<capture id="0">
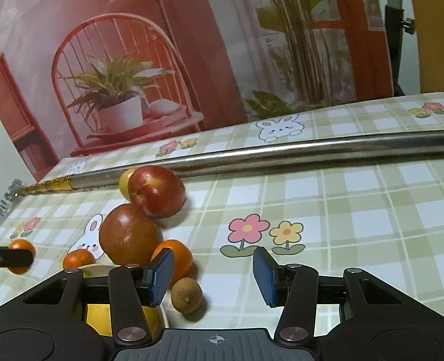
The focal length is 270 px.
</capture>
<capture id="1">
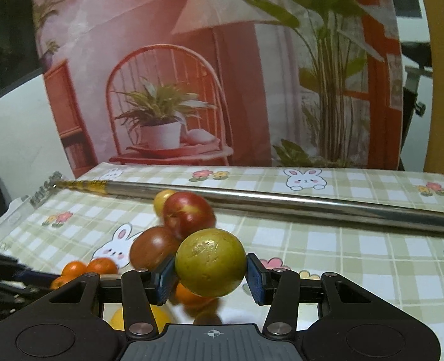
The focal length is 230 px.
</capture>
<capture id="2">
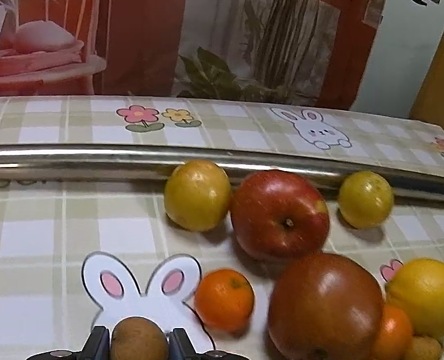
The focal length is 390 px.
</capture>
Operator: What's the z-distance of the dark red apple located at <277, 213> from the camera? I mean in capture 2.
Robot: Looks like 23.0 centimetres.
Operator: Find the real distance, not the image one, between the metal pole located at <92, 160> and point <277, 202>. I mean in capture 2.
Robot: It comes to 13.5 centimetres.
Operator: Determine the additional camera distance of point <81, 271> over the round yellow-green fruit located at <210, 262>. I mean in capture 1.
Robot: I'd say 11.2 centimetres.
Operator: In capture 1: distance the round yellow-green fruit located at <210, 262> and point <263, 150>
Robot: approx 59.8 centimetres
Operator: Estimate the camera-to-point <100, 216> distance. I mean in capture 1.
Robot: 40.7 centimetres or so.
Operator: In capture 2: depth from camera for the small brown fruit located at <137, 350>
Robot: Roughly 12.2 centimetres.
